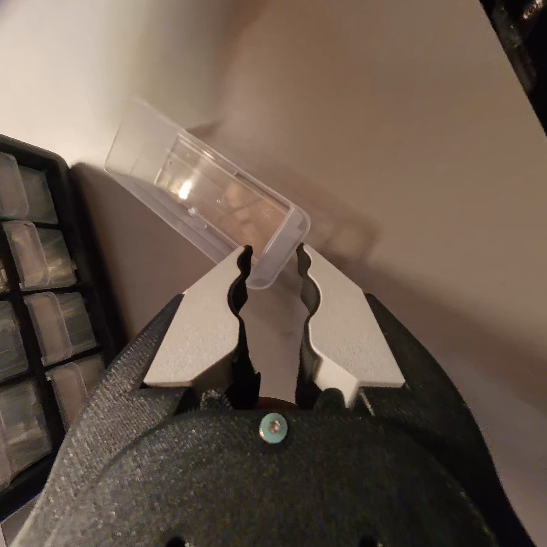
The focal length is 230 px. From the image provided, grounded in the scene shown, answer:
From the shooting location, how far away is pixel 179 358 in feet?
0.23

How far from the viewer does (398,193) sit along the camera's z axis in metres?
0.14

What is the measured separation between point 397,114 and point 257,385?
21.1 cm

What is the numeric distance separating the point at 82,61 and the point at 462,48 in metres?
0.31

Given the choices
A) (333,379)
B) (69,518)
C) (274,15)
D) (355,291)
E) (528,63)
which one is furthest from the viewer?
(274,15)

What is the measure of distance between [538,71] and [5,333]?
0.36 metres

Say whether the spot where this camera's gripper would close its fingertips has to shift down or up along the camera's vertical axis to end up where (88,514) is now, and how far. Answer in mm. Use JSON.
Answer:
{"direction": "down", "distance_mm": 58}

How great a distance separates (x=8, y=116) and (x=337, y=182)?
1.259 feet

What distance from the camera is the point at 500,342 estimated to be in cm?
13.1

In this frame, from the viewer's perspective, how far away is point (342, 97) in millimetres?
149

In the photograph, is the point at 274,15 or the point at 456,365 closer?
the point at 456,365

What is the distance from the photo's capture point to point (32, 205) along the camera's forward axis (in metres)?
0.20

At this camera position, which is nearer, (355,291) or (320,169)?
(355,291)

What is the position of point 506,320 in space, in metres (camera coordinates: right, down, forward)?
(0.131, 0.026, 0.129)

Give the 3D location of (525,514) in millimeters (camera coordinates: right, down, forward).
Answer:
(145, 139, 132)

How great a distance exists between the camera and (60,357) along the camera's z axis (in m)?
0.17

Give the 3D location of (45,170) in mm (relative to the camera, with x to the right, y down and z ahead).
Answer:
(-214, -96, 215)

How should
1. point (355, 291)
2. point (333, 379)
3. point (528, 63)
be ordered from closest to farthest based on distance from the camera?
point (333, 379), point (355, 291), point (528, 63)

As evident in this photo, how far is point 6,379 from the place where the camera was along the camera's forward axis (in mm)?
150

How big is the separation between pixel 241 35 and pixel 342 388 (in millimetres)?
235

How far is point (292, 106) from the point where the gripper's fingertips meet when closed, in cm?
10.1

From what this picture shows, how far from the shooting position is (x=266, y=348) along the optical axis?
17.9 cm

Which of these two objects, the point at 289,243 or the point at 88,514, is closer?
the point at 88,514

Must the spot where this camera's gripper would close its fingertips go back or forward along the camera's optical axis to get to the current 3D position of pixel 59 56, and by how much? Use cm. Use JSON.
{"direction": "forward", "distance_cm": 7.8}

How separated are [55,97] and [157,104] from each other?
13.5 cm

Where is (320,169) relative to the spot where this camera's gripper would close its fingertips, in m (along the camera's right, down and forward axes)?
(0.032, -0.055, 0.005)

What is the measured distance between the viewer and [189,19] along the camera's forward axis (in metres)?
0.18
